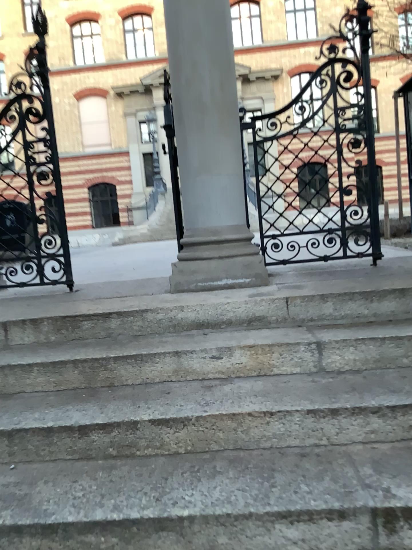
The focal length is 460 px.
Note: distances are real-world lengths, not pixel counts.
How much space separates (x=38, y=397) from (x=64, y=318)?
1.83ft

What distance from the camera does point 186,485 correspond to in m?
1.34

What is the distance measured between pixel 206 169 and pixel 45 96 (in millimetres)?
1416

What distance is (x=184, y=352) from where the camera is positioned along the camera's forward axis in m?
1.92

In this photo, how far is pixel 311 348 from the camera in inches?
71.0

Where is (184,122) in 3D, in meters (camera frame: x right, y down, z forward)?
(-0.12, -0.85, 2.66)

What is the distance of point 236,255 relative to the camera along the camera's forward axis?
2.59m

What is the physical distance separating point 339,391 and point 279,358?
0.29 m

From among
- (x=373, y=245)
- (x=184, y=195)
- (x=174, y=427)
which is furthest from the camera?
(x=373, y=245)

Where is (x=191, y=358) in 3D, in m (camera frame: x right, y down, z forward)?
(-0.06, 0.37, 1.89)

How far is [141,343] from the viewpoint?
6.70 ft

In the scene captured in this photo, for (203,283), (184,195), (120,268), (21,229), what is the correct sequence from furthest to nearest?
1. (120,268)
2. (21,229)
3. (184,195)
4. (203,283)

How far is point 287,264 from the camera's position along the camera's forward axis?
10.9 ft

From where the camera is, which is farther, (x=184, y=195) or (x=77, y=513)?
(x=184, y=195)

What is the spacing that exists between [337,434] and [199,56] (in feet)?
6.96

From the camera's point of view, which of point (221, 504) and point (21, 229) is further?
point (21, 229)

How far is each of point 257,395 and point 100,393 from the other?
0.62 m

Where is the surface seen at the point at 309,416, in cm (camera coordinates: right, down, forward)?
(34, 49, 150)

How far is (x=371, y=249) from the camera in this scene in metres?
3.13

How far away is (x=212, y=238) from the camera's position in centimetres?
265

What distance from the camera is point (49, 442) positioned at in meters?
1.57

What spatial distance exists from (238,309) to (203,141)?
1.04m
